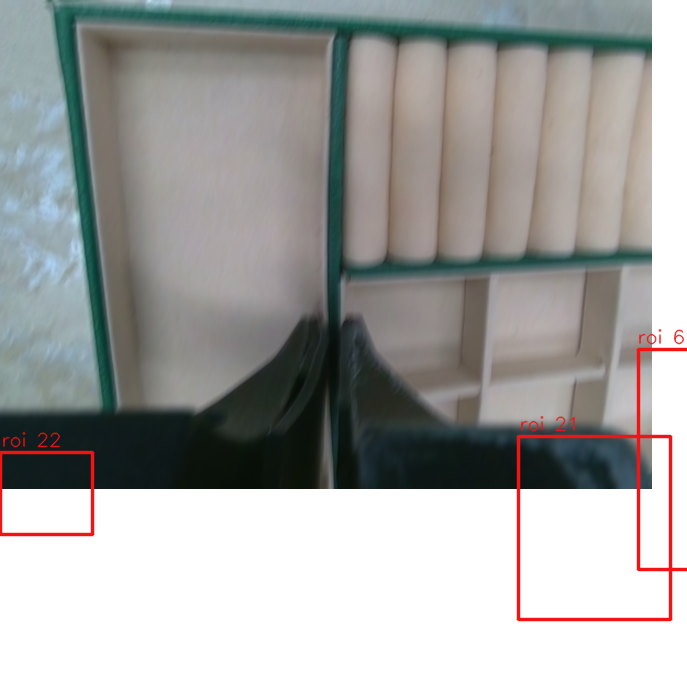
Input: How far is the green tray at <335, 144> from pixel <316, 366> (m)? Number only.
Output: 0.059
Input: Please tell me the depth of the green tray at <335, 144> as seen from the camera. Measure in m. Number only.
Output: 0.127
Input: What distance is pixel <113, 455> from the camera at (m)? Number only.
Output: 0.032
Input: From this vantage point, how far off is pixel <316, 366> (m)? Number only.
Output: 0.101
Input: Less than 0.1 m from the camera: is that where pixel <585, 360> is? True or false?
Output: False.
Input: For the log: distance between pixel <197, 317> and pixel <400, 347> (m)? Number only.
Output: 0.068
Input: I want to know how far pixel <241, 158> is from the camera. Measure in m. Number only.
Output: 0.144
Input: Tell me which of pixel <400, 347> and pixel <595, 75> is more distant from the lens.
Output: pixel <400, 347>
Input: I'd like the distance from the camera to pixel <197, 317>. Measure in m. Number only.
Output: 0.154
